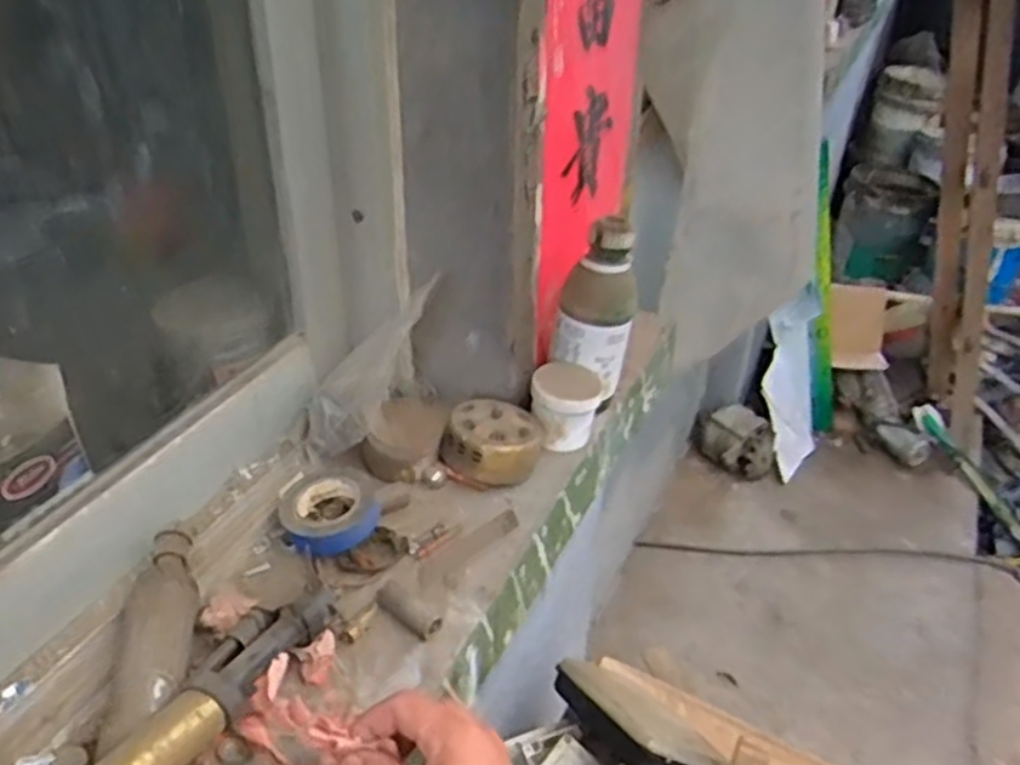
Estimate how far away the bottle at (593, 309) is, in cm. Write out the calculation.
Edges: (617, 215), (607, 402)
True span: about 15.4 cm
Apparent span = sqrt((617 - 607)^2 + (402 - 215)^2) = 187 px
Focal length: about 860 px
Distance from the camera = focal length * true span / apparent span = 860 * 15.4 / 187 = 70.8 cm
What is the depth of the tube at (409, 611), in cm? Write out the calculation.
Edges: (380, 587), (436, 633)
True span: about 4.7 cm
Apparent span = sqrt((436 - 380)^2 + (633 - 587)^2) = 72 px
Distance from the camera = focal length * true span / apparent span = 860 * 4.7 / 72 = 56.1 cm
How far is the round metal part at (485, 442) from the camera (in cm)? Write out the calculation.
Edges: (440, 446), (543, 446)
True span: about 8.2 cm
Apparent span = 543 - 440 = 103 px
Distance from the camera = focal length * true span / apparent span = 860 * 8.2 / 103 = 68.5 cm
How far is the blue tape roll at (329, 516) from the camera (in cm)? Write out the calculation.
Edges: (276, 512), (382, 512)
True span: about 7.5 cm
Apparent span = 382 - 276 = 106 px
Distance from the camera = focal length * true span / apparent span = 860 * 7.5 / 106 = 60.8 cm
